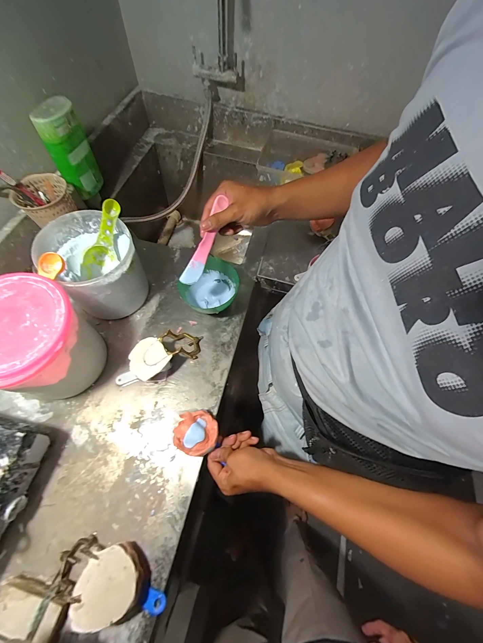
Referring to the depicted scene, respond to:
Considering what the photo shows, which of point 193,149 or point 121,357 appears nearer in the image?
point 121,357

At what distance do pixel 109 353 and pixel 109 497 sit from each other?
25.1cm

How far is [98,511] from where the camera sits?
408mm

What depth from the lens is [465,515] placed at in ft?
0.910

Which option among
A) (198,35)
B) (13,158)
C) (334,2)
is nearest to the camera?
(13,158)

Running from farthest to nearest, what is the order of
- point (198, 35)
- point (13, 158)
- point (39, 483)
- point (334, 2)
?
point (198, 35) > point (334, 2) > point (13, 158) > point (39, 483)

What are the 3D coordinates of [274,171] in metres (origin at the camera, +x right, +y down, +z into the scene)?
(0.093, -0.417, 0.711)

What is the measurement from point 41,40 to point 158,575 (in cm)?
95.9

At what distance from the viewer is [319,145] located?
762 millimetres

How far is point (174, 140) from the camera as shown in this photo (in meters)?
0.826

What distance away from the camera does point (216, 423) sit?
44.8 cm

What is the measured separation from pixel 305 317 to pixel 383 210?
14.5 centimetres

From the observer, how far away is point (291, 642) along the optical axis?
0.465 meters

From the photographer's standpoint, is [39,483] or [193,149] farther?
[193,149]

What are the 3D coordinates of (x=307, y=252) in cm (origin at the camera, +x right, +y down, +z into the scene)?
(17.0, -17.7, 66.0)

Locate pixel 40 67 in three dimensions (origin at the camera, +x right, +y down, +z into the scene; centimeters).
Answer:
(-45.2, -57.2, 57.7)

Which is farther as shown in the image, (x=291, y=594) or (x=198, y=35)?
(x=198, y=35)

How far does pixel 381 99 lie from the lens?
0.688m

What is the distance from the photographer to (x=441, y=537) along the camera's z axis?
269 millimetres

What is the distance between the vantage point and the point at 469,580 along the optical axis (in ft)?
0.785

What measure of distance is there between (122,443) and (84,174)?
23.08 inches

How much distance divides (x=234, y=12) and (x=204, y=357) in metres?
0.821

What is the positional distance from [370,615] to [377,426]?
1234 millimetres
